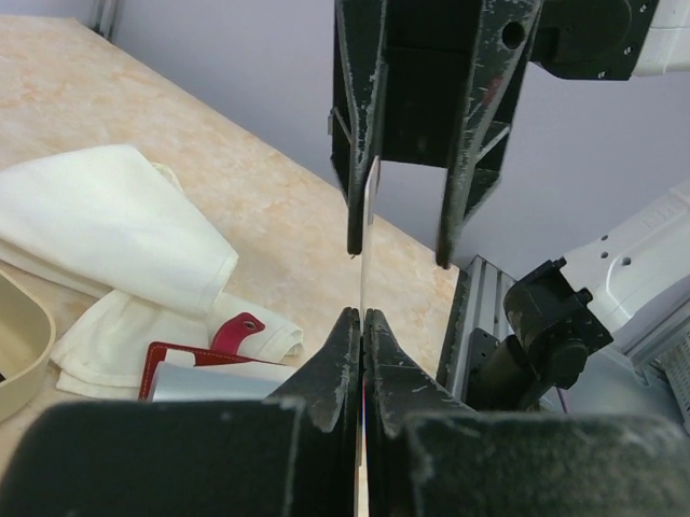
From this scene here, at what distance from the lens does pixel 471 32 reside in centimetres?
17.4

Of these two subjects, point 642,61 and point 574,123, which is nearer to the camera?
point 642,61

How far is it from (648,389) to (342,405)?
0.769 meters

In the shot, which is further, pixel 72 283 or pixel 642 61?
pixel 72 283

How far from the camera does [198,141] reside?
2.017ft

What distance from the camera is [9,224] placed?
32.3 cm

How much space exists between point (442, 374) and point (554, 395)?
6.75 inches

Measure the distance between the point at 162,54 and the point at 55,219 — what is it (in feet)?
1.769

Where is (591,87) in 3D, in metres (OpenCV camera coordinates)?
(0.331, -0.230, 0.609)

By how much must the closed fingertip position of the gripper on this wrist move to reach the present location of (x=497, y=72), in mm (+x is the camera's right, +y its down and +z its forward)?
(45, -81, 3)

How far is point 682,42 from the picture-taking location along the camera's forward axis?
0.255 meters

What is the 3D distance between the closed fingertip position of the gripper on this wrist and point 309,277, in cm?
35.1

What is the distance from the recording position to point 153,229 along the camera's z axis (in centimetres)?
40.0

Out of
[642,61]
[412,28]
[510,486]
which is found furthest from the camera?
[642,61]

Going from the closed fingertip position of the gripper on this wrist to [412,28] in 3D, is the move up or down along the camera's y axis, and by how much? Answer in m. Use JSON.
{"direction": "up", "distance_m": 0.107}

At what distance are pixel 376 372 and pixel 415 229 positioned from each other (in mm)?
677

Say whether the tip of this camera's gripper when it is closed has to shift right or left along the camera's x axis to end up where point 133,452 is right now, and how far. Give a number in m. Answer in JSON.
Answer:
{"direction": "left", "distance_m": 0.020}

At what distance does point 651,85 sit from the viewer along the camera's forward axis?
58.5 cm

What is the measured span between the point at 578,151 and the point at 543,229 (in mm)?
127

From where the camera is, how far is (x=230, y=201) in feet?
1.763

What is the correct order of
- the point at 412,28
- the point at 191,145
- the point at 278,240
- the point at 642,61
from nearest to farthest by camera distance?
the point at 412,28
the point at 642,61
the point at 278,240
the point at 191,145

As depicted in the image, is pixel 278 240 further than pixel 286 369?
Yes

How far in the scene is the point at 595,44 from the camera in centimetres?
23.5

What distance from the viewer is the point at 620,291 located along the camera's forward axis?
0.377 m

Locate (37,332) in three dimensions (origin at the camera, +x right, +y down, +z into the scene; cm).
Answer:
(-18.6, 4.5, 28.5)

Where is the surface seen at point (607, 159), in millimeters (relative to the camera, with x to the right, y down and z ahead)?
(370, -139, 638)
